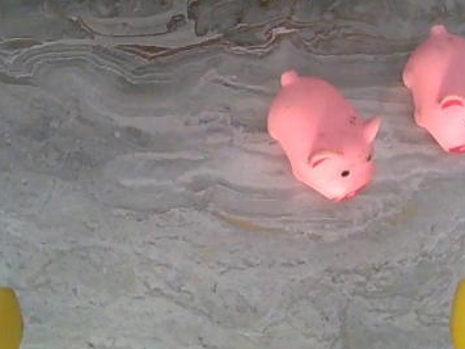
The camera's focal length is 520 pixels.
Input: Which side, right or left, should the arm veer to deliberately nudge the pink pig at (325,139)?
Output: right
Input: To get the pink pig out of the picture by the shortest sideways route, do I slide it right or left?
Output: right
